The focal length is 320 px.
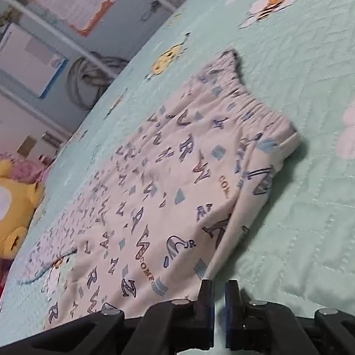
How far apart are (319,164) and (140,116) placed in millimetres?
438

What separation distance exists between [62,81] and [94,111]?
1218mm

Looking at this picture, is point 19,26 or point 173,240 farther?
point 19,26

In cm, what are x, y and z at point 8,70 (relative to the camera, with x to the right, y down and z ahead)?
(-142.2, -90.4, 230.5)

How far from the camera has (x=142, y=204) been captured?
312 mm

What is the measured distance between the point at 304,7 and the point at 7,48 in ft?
8.51

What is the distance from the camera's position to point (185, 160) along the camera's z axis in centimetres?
28.5

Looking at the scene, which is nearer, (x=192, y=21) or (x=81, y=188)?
(x=81, y=188)

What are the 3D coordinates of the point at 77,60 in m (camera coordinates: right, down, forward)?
(-0.788, -0.910, 2.300)

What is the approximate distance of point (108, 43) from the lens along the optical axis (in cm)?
223.5

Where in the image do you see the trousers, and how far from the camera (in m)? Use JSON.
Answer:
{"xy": [174, 197], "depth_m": 0.260}

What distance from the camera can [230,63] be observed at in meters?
0.33

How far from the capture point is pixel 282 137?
175 mm

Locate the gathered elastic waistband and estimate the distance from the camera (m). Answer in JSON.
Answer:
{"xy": [248, 110], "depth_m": 0.236}

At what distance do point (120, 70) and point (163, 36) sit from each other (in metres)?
1.44

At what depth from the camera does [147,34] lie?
2.19 metres

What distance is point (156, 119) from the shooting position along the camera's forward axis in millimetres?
451

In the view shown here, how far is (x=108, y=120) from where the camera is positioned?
0.86m

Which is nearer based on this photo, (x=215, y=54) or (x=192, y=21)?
(x=215, y=54)
